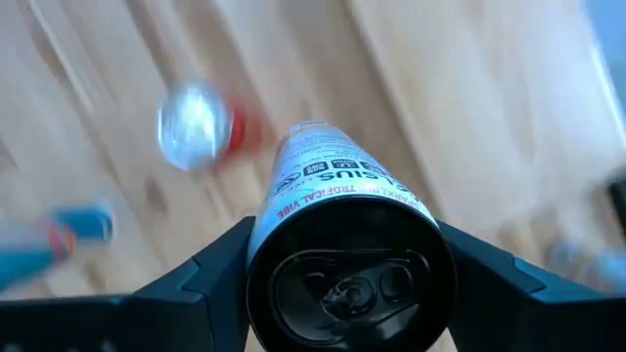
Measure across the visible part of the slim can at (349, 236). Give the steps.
Physical size ≈ 4.9 cm
Edges: (250, 236), (442, 236)
Size in pixels = 442 - 250 = 192 px
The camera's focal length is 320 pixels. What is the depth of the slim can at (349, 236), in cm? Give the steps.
Distance = focal length × physical size / size in pixels = 320 × 4.9 / 192 = 8.2 cm
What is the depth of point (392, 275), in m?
0.081
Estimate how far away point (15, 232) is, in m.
0.353
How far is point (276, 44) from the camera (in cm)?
34.4
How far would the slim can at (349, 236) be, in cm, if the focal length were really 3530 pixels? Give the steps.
Distance = focal length × physical size / size in pixels = 3530 × 4.9 / 192 = 90.1 cm
